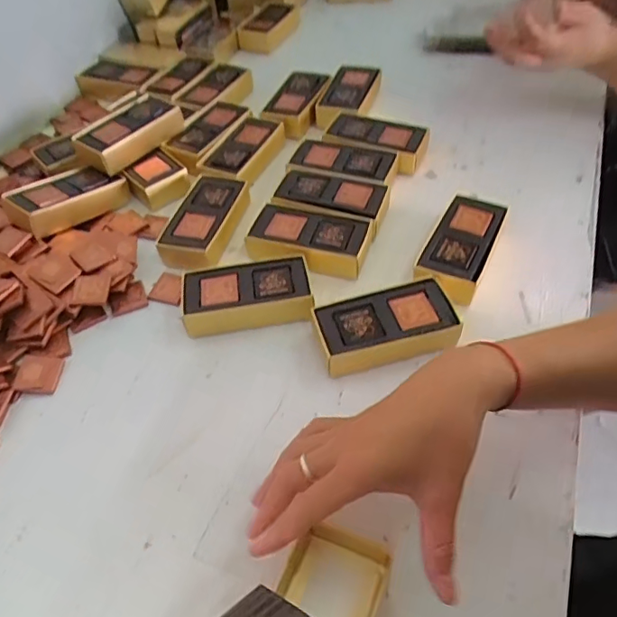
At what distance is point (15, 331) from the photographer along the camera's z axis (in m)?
0.472

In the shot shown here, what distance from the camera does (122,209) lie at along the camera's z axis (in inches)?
23.55

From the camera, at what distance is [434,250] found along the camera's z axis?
0.492 m

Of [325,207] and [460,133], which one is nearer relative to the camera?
[325,207]

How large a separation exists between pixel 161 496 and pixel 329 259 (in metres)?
0.249

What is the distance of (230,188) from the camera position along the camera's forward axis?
575 mm

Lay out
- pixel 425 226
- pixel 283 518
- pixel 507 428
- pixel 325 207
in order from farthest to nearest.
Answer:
pixel 425 226 > pixel 325 207 > pixel 507 428 > pixel 283 518

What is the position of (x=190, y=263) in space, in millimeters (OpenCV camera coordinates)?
(-117, -44, 531)

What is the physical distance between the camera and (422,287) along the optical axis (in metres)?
0.465

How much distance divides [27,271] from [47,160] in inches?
8.02

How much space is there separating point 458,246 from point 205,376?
25.7cm

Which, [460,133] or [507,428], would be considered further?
[460,133]

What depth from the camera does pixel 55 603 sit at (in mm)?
348

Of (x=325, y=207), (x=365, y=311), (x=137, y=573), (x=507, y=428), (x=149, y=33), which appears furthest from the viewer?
(x=149, y=33)

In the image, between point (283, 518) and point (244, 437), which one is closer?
point (283, 518)

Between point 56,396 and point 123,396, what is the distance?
58mm

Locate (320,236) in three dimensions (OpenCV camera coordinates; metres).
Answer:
(0.012, -0.069, 0.513)

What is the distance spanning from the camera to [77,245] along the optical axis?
1.784ft

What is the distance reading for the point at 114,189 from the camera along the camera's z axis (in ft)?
1.939

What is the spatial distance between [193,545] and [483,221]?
37.7 centimetres

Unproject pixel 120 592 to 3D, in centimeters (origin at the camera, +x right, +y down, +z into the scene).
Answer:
(-12.3, 18.6, 35.0)

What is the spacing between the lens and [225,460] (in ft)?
1.336

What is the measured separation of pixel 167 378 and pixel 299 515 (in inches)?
7.61
